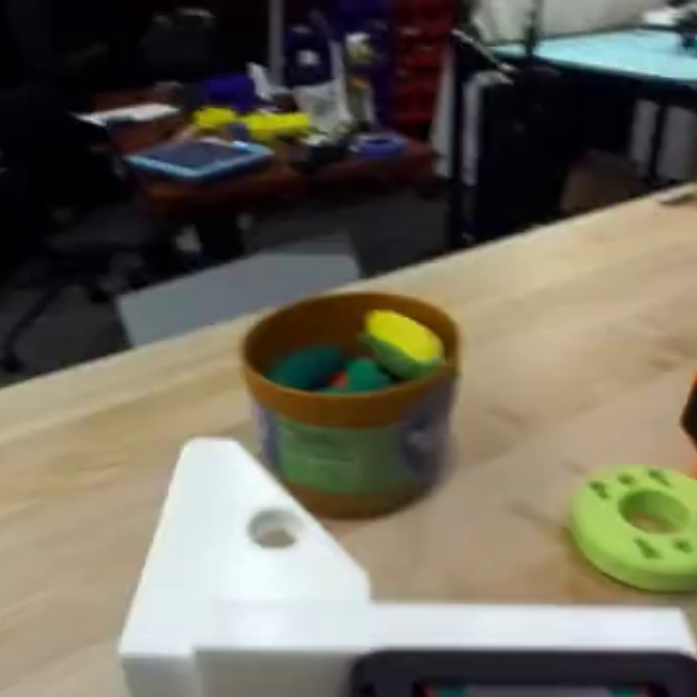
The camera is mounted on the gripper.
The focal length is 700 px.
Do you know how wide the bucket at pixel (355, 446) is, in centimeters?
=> Approx. 11.8cm
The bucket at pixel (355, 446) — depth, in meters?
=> Approx. 0.405m
